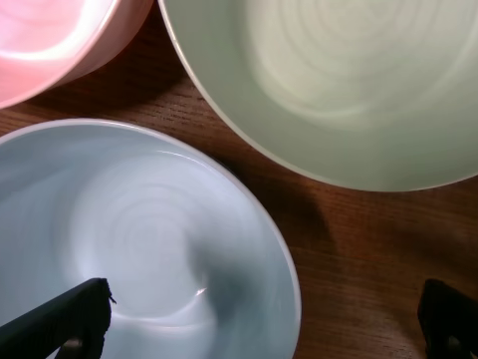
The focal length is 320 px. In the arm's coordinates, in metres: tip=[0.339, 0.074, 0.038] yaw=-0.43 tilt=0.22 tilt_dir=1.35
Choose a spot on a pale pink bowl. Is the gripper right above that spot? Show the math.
Pale pink bowl: pixel (25, 44)
Where the gripper would land: (266, 263)
Gap right in the image ≈ -0.097 m
Gap up in the image ≈ 0.075 m
Image right, in the arm's axes = (cos(yaw), sin(yaw)) = (cos(-0.43), sin(-0.43)) = (0.909, -0.417)
Image up, in the arm's axes = (-sin(yaw), cos(yaw)) = (0.417, 0.909)
Move = gap right × image right + gap up × image up = -0.097 × (0.909, -0.417) + 0.075 × (0.417, 0.909) = (-0.057, 0.109) m
New position = tip + move = (0.339, 0.074) + (-0.057, 0.109) = (0.282, 0.183) m
Length of the move = √((-0.057)² + 0.109²) = 0.123 m
Lined up (within 0.02 m)? 0.123 ≥ 0.02, so no
